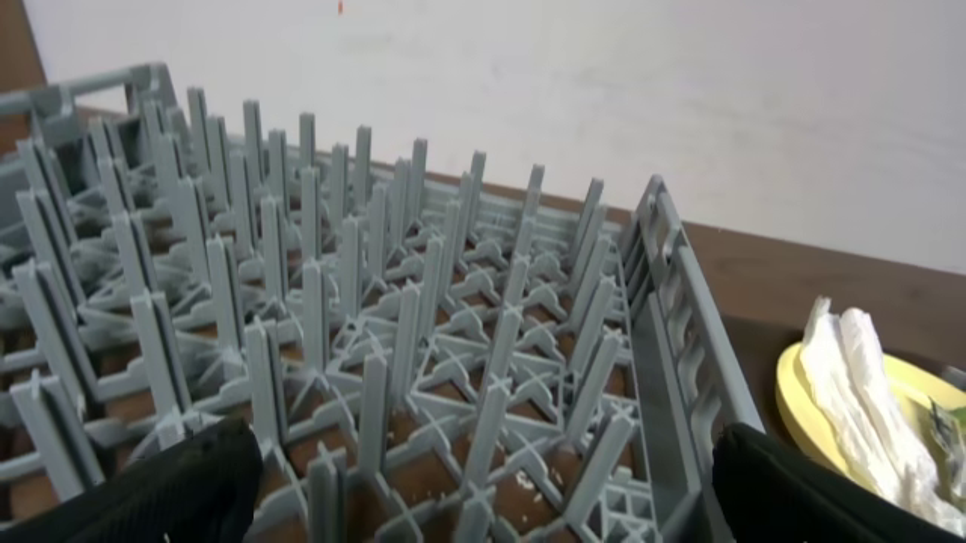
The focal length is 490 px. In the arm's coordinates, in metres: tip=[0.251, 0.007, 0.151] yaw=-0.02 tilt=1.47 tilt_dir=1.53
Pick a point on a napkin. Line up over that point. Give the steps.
Napkin: at (861, 394)
Where the gripper would land: below the image
Gap right in the image ≈ 0.302 m
Gap up in the image ≈ 0.190 m
Image right, in the arm's axes = (cos(yaw), sin(yaw)) = (cos(-0.02), sin(-0.02)) = (1.000, -0.020)
Image up, in the arm's axes = (-sin(yaw), cos(yaw)) = (0.020, 1.000)
Move = gap right · image right + gap up · image up = 0.302 · (1.000, -0.020) + 0.190 · (0.020, 1.000) = (0.306, 0.184) m
New position = tip + move = (0.251, 0.007) + (0.306, 0.184) = (0.557, 0.191) m
Distance to move = √(0.306² + 0.184²) = 0.357 m
Lined up to begin with (within 0.02 m)? 0.357 ≥ 0.02, so no
